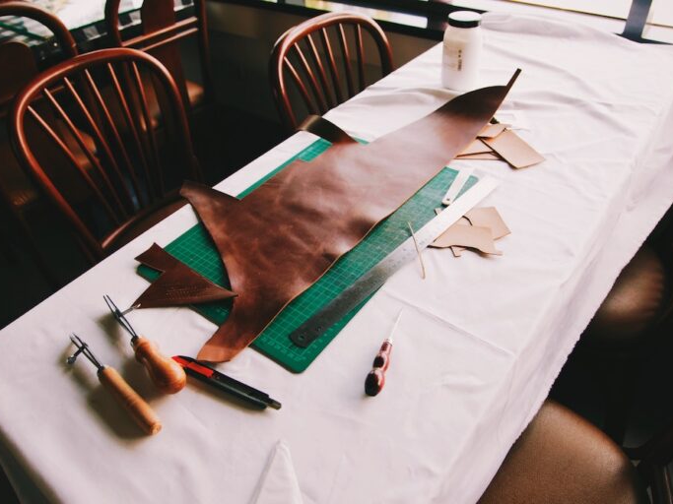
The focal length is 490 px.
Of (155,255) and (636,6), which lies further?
(636,6)

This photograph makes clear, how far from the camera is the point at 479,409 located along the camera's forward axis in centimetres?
58

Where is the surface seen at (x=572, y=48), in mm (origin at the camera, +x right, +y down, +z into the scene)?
(634, -545, 1306)

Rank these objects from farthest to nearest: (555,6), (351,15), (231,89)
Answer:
(231,89) → (555,6) → (351,15)

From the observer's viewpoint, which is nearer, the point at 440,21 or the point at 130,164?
the point at 130,164

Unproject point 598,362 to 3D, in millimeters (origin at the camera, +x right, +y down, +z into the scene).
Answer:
(578, 245, 1075)

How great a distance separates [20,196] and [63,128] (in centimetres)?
49

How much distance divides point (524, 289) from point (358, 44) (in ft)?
3.17

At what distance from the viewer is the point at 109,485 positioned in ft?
1.74

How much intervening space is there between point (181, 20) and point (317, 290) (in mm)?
1603

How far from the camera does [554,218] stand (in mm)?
828

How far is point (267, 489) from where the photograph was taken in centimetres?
51

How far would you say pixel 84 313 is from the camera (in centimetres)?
72

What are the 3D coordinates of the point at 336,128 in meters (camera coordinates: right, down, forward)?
(0.00, -0.26, 1.04)

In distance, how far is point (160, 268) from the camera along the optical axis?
0.77 metres

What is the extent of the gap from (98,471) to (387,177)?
656 mm

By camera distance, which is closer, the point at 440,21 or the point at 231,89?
the point at 440,21

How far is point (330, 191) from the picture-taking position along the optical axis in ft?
2.97

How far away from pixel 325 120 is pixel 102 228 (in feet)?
4.67

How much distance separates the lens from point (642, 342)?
1.01m

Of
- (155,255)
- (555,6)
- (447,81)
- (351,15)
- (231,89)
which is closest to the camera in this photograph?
(155,255)

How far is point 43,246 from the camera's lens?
199cm

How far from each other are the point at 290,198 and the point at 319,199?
0.05m
